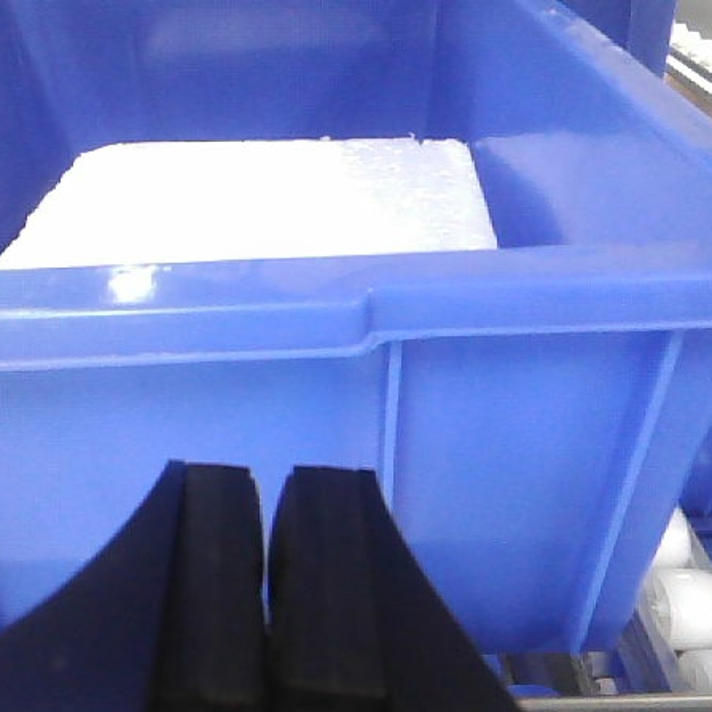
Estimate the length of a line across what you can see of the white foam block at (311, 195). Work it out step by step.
True size: about 24.5 cm
Endpoints: (36, 207), (480, 189)
Apparent size = sqrt((480 - 36)^2 + (207 - 189)^2) = 444 px
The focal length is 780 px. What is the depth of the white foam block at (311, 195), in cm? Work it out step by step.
Depth = focal length * true size / apparent size = 780 * 24.5 / 444 = 43.0 cm
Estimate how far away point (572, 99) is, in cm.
31.2
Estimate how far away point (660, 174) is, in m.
0.240
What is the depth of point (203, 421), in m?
0.212
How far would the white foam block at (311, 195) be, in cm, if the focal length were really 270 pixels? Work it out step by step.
Depth = focal length * true size / apparent size = 270 * 24.5 / 444 = 14.9 cm
